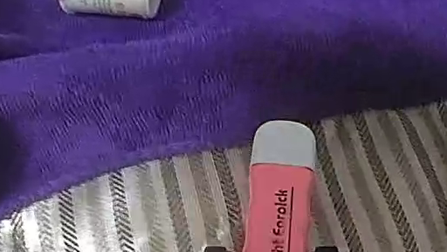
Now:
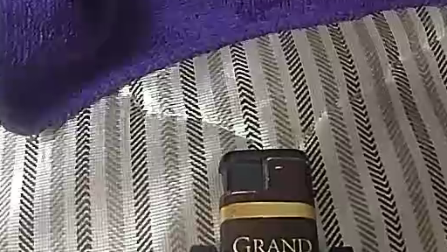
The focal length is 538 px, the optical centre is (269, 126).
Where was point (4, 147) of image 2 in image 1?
out of view
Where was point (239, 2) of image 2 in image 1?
[114, 132]
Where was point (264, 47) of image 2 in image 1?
[144, 174]
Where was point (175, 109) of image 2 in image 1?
[55, 247]
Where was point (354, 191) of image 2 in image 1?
out of view
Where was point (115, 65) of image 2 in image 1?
out of view
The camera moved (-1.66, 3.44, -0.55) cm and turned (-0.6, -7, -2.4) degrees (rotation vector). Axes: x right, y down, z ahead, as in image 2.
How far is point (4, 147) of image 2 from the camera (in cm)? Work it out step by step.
Match in image 1: out of view, so can't triangulate
Depth ~ 14.1 cm
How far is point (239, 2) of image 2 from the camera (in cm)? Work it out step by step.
Match in image 1: (114, 132)
Lens distortion: too large to triangulate
Depth ~ 15.2 cm
